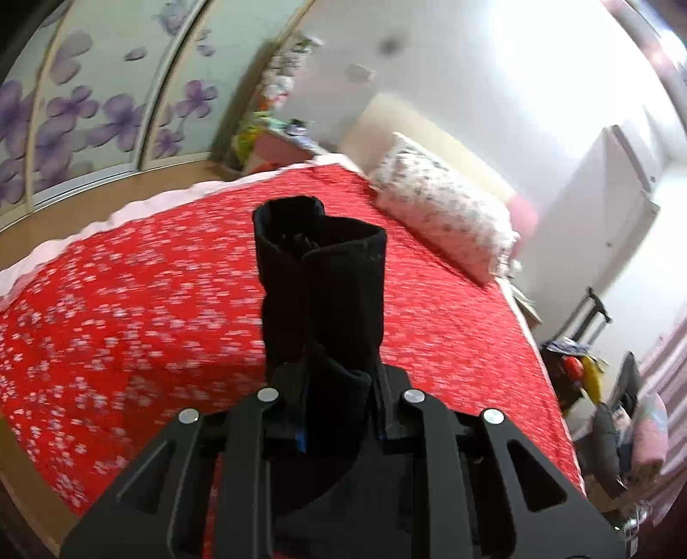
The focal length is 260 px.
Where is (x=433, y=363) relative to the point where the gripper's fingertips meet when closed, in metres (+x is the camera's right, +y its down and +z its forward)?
(0.186, 0.136, 0.362)

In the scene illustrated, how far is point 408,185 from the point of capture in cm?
104.4

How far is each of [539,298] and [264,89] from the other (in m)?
2.726

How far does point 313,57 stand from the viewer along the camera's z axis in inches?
54.30

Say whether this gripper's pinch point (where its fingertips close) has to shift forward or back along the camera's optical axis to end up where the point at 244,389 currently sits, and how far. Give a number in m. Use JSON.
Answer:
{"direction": "forward", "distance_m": 0.131}

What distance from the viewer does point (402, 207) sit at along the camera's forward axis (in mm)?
1060

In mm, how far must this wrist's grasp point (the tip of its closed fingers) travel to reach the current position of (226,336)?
226

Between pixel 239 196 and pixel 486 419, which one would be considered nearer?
pixel 486 419

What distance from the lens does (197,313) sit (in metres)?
0.297

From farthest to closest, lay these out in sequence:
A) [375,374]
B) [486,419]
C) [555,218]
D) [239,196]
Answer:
[555,218]
[239,196]
[375,374]
[486,419]

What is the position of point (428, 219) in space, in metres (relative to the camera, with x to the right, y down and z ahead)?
(0.364, -0.250, 1.049)

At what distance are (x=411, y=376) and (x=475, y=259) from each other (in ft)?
2.775

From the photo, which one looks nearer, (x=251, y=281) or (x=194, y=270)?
(x=194, y=270)

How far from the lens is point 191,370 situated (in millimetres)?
240

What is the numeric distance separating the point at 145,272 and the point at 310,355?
0.998ft

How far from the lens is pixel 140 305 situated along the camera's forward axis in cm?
24.2

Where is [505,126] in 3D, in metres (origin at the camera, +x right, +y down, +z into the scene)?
(1.147, -1.071, 1.352)

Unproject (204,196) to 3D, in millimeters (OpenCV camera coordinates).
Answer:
(-293, -177, 486)

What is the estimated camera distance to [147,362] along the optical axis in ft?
0.684

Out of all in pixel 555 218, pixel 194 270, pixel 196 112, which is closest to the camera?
pixel 194 270

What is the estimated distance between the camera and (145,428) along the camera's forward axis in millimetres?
159

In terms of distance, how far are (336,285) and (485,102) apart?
1994 millimetres

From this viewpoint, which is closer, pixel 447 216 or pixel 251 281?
pixel 251 281

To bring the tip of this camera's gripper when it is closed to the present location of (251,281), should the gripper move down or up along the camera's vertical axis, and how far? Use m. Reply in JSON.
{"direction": "up", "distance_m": 0.032}

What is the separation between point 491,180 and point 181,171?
6.822 feet

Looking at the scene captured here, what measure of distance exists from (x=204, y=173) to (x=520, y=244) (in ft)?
7.583

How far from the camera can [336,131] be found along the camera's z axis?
163.0cm
